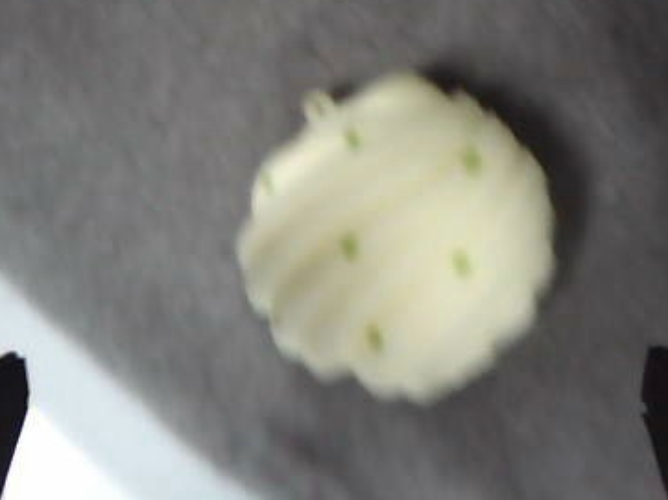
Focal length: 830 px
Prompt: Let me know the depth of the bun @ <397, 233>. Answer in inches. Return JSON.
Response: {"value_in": 5.7}

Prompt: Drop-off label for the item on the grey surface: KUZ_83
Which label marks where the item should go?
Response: KUZ_83

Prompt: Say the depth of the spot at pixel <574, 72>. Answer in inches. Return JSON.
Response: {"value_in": 6.2}

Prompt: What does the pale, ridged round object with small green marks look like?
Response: A bun, possibly a toy one

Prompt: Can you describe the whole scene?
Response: A pale, roundish object with ridges and small green flecks sits on a grey surface. A bright white area fills the lower left corner, and dark gripper tips show at the left and right edges. The picture is rather blurry.

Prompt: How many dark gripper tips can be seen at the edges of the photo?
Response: There are two dark gripper tips, one on each side.

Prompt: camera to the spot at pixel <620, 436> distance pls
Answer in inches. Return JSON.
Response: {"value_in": 6.5}

